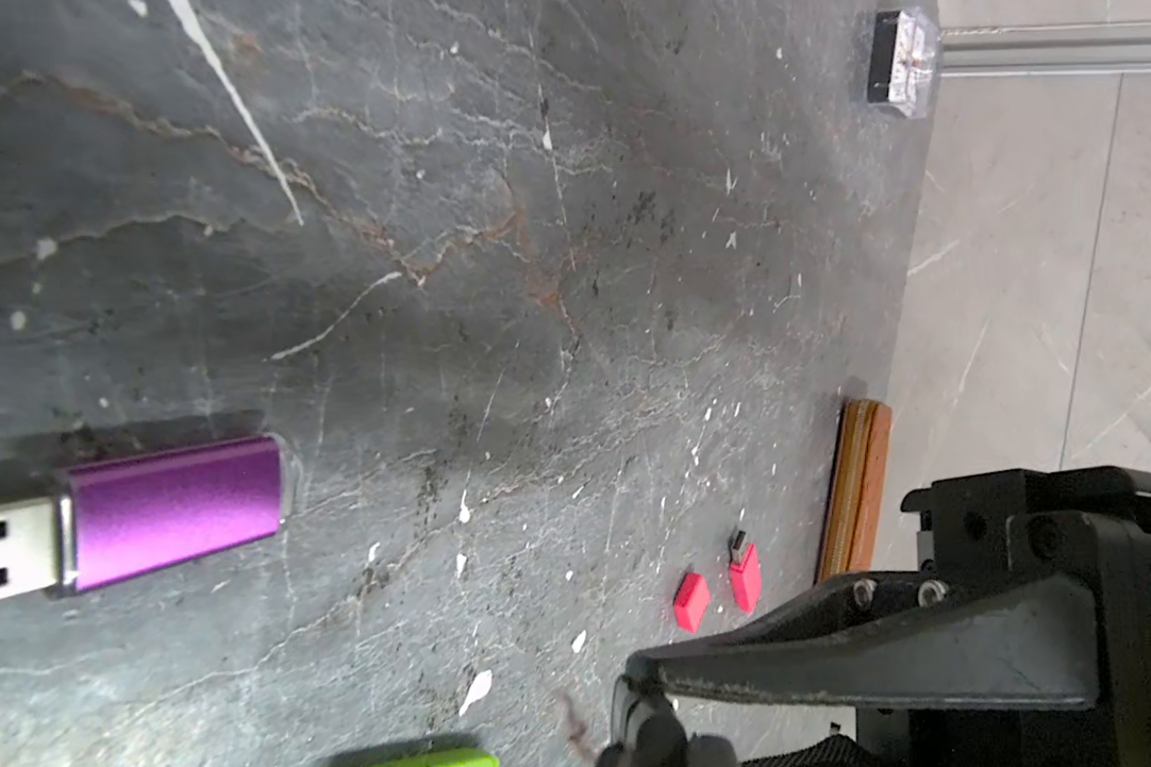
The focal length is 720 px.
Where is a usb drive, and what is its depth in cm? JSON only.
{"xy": [132, 516], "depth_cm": 10.5}
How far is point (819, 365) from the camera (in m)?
0.486
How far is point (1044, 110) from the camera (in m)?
0.803
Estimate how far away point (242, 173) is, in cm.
12.0
